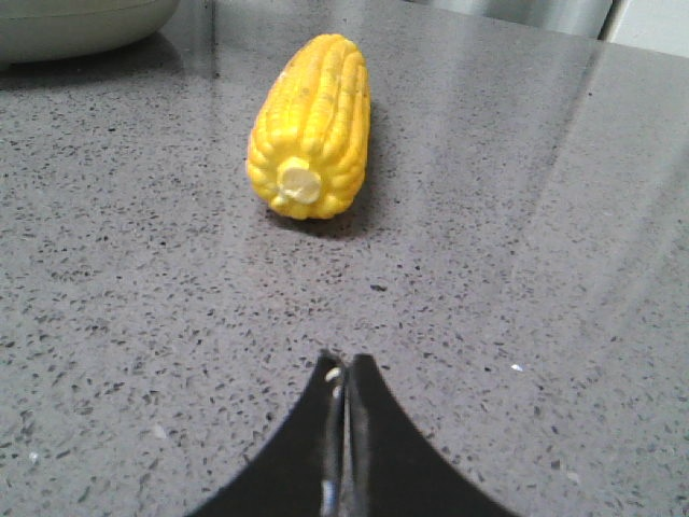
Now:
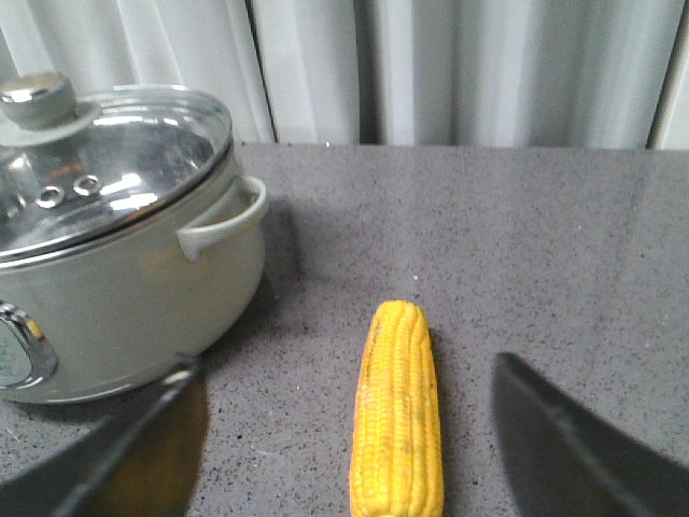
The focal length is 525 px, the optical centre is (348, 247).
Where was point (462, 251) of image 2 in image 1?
[407, 60]
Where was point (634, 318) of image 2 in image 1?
[580, 127]
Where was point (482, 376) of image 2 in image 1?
[417, 137]
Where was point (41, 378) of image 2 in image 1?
out of view
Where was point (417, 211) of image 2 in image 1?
[363, 29]
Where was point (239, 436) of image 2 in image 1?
[111, 129]
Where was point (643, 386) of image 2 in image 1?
[585, 167]
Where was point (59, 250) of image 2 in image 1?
out of view
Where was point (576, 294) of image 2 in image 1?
[523, 104]
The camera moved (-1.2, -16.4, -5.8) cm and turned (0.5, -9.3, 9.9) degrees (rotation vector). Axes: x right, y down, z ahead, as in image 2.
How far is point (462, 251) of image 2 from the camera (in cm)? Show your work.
Same point in image 1: (407, 60)
Lens distortion: small
With the camera's turn undone = (407, 60) rotated by (-0.5, 9.3, -9.9) degrees = (461, 45)
Disparity in y = 45 - 251 = -206 px
Pixels from centre = 45 - 247 = -202 px
Depth = (focal length * move down - pixels from centre * move ahead) / disparity = (525 * (-16.4) - (-202) * (-5.8)) / (-206) = (-8610 - 1171.6) / (-206) = -9781.6 / (-206) = 47.5 cm
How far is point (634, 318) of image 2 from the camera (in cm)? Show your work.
Same point in image 1: (580, 127)
Lens distortion: small
With the camera's turn undone = (580, 127) rotated by (-0.5, 9.3, -9.9) degrees = (663, 72)
Disparity in y = 72 - 318 = -246 px
Pixels from centre = 72 - 247 = -175 px
Depth = (focal length * move down - pixels from centre * move ahead) / disparity = (525 * (-16.4) - (-175) * (-5.8)) / (-246) = (-8610 - 1015) / (-246) = -9625 / (-246) = 39.1 cm
